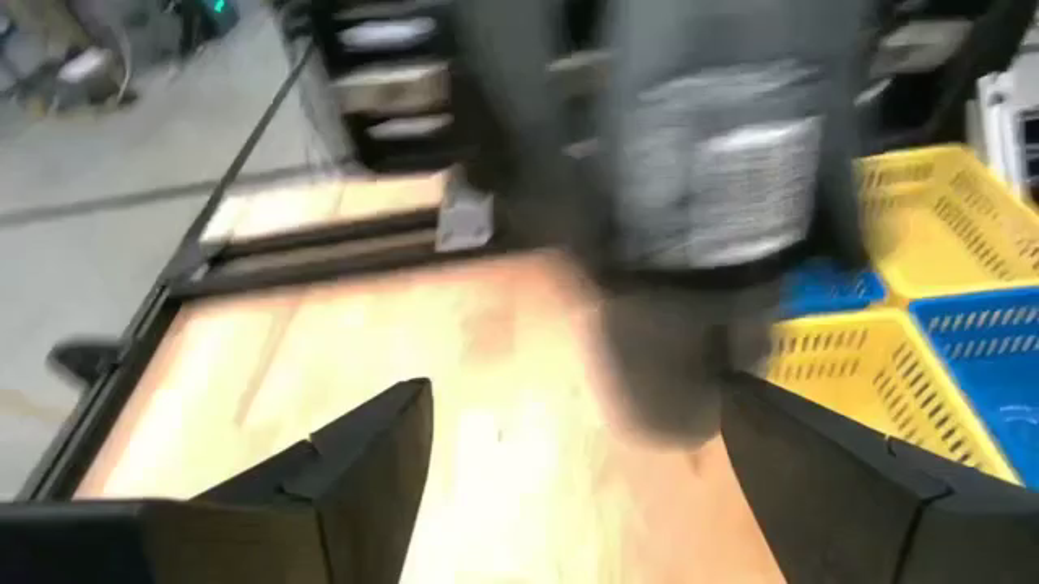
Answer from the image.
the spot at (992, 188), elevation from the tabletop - 5.2 centimeters.
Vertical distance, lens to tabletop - 33.2 centimeters.
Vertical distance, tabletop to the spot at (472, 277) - 0.0 centimeters.
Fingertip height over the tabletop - 23.9 centimeters.
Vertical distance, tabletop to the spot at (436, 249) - 1.7 centimeters.
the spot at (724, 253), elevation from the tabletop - 25.9 centimeters.
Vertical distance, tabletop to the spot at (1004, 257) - 2.2 centimeters.
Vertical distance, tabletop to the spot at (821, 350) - 3.3 centimeters.
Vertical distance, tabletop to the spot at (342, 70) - 28.1 centimeters.
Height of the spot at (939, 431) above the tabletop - 3.7 centimeters.
